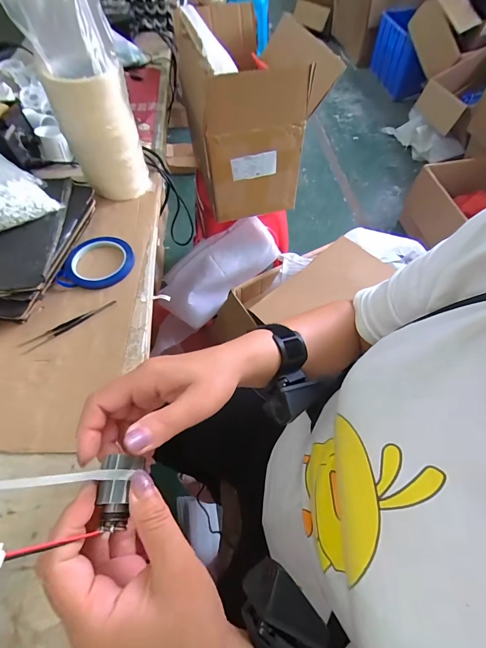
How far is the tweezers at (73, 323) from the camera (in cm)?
42.8
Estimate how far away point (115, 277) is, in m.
0.48
